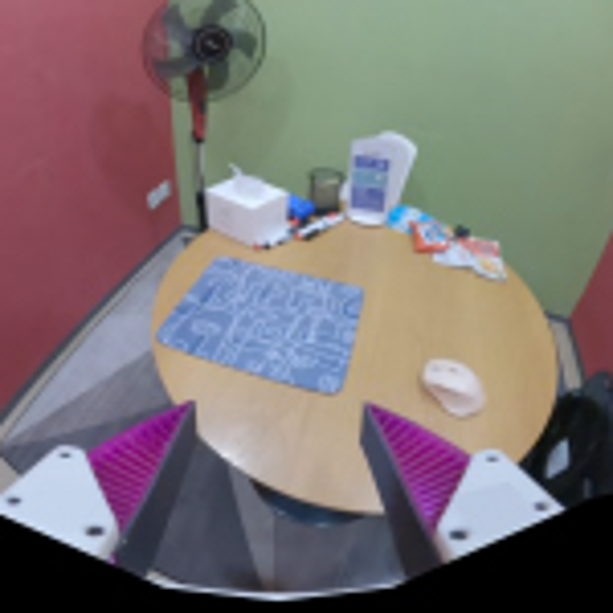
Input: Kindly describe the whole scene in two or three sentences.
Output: A round wooden table stands in the corner of a room with red and green walls, with a standing fan behind it. On the table are a blue mat with white line patterns, a pale rounded object, a white tissue box, markers, a dark cup, a white container with a label and some colourful packets. Two gripper fingers with magenta ridged inner surfaces extend into view from the bottom.
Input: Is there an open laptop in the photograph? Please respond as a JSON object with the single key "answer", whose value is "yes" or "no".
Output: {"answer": "no"}
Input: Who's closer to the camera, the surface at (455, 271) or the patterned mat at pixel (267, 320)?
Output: the patterned mat at pixel (267, 320)
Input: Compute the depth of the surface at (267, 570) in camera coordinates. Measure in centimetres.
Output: roughly 83.6 centimetres
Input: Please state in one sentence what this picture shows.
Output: The picture shows a round wooden table holding a blue patterned mat and various small items, viewed from above a two-fingered gripper in a room with red and green walls.
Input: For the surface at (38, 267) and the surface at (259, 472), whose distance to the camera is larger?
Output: the surface at (38, 267)
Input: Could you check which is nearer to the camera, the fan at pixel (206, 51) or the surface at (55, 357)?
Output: the fan at pixel (206, 51)
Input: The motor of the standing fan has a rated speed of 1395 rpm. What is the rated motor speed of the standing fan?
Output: The rated motor speed of the standing fan is 1395 rpm.
